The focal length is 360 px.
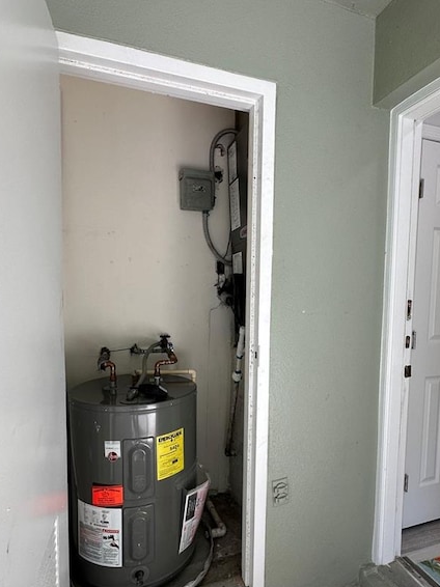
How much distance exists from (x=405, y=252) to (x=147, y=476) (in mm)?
1427

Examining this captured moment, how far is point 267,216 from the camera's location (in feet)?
4.53

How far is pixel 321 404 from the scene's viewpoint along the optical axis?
1.48m

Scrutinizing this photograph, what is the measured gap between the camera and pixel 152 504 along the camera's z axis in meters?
1.37

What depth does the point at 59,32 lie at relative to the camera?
46.3 inches

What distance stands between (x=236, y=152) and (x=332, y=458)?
1.64 meters

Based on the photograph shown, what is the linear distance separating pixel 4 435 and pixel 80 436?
2.59ft

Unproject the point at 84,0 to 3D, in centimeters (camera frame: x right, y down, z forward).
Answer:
(-42, -91, 120)

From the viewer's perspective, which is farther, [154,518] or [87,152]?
[87,152]

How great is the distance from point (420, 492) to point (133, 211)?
2222 mm

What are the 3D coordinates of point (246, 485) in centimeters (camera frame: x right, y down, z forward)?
(11, 81, 143)

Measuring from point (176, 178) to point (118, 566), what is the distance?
72.8 inches

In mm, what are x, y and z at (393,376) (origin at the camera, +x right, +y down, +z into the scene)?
(783, 380, 1541)

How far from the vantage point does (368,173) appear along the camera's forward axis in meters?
1.53

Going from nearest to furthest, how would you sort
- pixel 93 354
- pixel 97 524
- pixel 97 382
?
pixel 97 524 < pixel 97 382 < pixel 93 354

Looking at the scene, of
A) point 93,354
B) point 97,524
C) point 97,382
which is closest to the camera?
point 97,524

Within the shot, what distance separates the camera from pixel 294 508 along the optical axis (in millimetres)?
1445

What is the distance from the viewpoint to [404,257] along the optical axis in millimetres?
1546

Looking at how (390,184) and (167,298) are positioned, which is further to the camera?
(167,298)

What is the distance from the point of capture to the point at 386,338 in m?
1.55

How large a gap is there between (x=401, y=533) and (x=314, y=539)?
522mm

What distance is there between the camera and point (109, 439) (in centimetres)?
133

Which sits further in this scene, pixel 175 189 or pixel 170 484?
pixel 175 189
